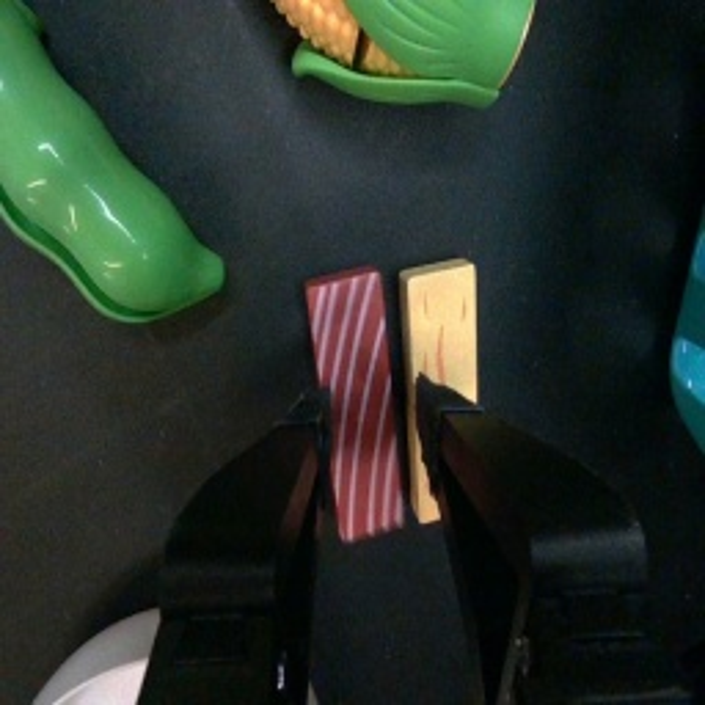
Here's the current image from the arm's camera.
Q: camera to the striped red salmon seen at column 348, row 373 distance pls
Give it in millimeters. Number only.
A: 142
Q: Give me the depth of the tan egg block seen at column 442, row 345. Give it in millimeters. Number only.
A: 147
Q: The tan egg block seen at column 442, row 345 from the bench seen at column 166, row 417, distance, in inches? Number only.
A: 3.7
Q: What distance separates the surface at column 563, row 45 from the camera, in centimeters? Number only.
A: 14.4
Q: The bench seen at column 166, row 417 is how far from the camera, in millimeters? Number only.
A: 143
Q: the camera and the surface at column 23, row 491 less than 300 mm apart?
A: yes
